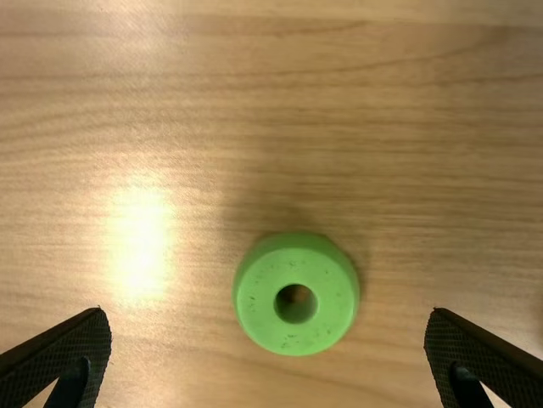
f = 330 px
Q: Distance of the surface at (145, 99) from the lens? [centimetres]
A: 13.7 cm
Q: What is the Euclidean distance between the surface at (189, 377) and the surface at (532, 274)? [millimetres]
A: 167 mm
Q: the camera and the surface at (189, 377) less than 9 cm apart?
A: no
